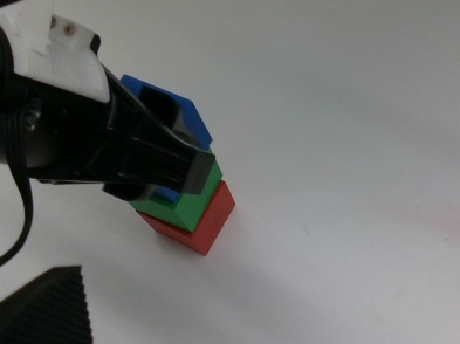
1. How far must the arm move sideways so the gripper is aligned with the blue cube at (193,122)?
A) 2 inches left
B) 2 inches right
A
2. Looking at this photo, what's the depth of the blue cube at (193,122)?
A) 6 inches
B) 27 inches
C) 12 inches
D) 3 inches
C
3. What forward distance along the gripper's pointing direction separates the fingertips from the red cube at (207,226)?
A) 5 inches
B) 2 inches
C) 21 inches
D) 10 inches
D
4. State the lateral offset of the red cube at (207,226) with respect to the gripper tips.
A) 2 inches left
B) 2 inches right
A
